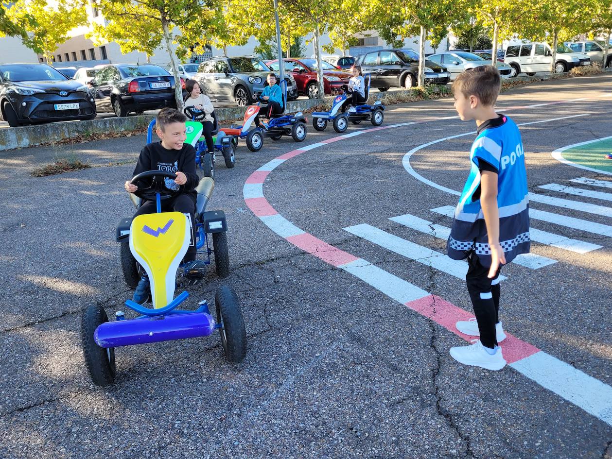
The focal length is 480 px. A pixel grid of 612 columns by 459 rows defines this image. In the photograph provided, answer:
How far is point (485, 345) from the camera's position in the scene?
9.82 ft

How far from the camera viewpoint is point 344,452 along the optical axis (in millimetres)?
2409

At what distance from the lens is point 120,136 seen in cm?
1377

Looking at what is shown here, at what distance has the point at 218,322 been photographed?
131 inches

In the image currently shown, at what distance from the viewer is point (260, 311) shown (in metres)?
3.84

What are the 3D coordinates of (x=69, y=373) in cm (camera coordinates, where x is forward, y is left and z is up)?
(319, 155, -94)

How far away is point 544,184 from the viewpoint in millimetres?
7032

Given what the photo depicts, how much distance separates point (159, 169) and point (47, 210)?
382cm

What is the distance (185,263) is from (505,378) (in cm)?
244

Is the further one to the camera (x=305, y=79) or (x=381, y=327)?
(x=305, y=79)

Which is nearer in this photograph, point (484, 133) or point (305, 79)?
point (484, 133)

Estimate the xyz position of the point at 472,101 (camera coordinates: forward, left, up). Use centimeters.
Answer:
(258, -90, 69)

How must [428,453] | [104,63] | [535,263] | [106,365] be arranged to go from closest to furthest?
1. [428,453]
2. [106,365]
3. [535,263]
4. [104,63]

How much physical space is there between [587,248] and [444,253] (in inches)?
54.8

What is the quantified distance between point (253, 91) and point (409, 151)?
8.20 m

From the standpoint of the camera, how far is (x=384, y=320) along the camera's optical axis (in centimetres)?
360

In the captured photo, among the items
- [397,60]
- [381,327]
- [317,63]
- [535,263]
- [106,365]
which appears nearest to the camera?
[106,365]

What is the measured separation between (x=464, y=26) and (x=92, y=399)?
21.8 m

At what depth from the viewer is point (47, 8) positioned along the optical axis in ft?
89.4

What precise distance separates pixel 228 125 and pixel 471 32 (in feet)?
114

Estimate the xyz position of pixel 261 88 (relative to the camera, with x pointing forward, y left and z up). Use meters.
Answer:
(16.51, 1.51, 4.85)

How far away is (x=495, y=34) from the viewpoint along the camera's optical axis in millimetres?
22599
